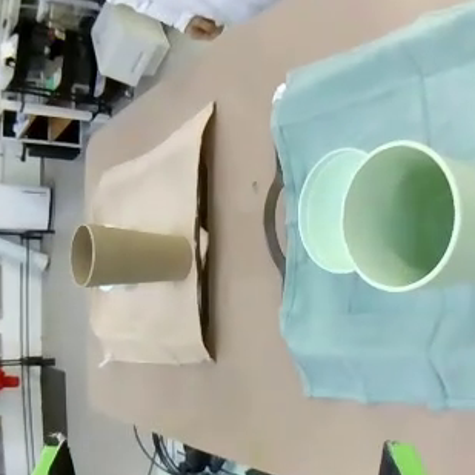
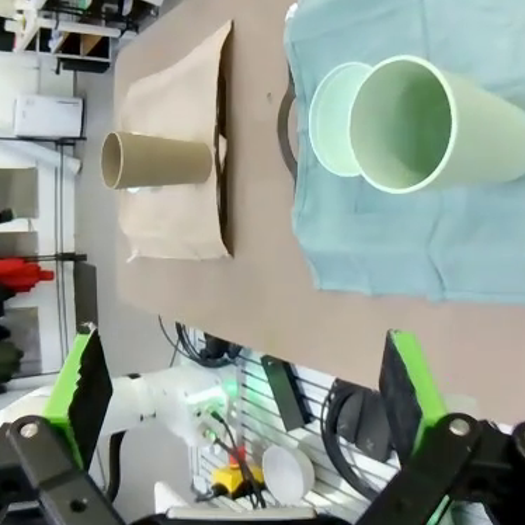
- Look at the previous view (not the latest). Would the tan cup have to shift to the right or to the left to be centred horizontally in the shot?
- Right.
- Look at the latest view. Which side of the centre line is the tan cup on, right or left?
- Left.
